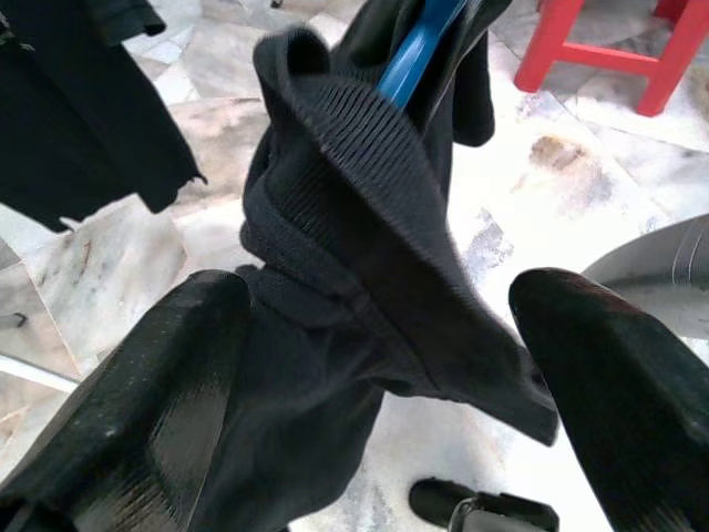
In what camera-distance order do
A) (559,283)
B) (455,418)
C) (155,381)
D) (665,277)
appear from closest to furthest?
(155,381)
(559,283)
(665,277)
(455,418)

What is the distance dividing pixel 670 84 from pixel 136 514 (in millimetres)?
1258

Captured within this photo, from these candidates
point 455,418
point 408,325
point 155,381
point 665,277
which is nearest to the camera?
point 155,381

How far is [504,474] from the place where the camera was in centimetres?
74.0

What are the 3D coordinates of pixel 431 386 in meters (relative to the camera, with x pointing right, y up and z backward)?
(0.023, -0.037, -0.139)

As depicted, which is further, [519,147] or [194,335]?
[519,147]

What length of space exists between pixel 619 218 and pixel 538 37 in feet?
1.48

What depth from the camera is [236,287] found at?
3.55 inches

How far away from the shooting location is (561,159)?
3.324 ft

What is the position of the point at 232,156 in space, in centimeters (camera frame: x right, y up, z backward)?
(-30.2, 26.1, -106.3)

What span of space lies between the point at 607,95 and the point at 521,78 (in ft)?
0.69

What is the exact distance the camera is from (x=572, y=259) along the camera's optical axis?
35.99 inches

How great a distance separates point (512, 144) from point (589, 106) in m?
0.22

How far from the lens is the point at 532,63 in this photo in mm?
1043

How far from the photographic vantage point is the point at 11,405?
0.87 meters

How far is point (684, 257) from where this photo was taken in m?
0.30

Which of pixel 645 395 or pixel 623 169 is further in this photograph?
pixel 623 169

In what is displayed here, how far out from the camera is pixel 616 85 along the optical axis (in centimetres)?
108.4

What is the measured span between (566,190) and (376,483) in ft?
2.37

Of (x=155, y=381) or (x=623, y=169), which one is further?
(x=623, y=169)

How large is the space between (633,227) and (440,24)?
999mm

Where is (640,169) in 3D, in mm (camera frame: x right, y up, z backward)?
(628, 217, -987)

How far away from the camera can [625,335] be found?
0.07 m
